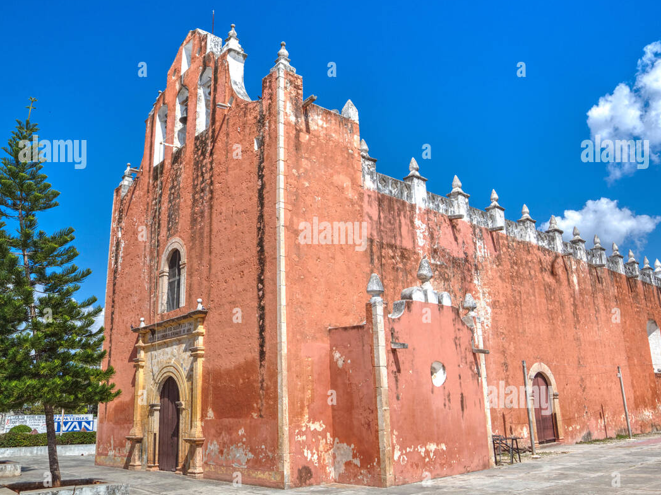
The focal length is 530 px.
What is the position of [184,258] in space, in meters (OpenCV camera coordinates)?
(-3.77, 0.29, 13.72)

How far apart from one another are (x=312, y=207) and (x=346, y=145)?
7.07 ft

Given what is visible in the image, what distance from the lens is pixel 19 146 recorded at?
10621mm

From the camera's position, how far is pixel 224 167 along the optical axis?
12.9m

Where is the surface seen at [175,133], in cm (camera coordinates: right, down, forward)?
(-456, -335, 1582)

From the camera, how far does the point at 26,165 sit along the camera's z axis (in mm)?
10491

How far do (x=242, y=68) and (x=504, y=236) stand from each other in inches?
403

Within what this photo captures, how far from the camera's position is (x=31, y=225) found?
9.91 metres

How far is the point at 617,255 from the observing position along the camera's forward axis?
80.3 ft

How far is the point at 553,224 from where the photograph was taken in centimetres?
2111

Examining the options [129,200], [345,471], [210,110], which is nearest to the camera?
[345,471]

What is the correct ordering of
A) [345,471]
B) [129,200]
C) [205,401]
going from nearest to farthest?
[345,471]
[205,401]
[129,200]

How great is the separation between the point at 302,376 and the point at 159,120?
10630 mm

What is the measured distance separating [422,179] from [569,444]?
10.1 meters

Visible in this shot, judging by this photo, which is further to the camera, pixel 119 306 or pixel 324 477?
pixel 119 306

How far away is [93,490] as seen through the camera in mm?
7527

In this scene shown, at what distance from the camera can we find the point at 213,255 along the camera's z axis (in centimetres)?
1257

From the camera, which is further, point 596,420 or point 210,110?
point 596,420

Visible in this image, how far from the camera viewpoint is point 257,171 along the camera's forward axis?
38.3ft

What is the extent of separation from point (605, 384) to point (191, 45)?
755 inches

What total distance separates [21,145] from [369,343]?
7860 millimetres

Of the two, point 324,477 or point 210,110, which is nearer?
point 324,477

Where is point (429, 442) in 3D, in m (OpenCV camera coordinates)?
(1.92, 3.78, 10.18)
